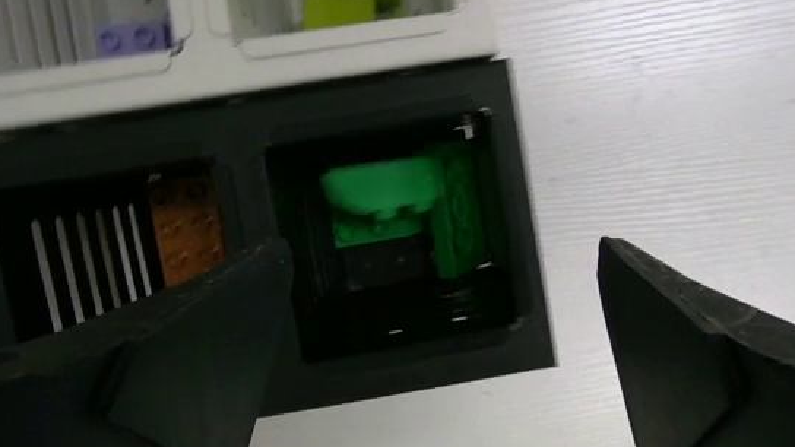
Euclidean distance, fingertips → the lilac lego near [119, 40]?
21.0 cm
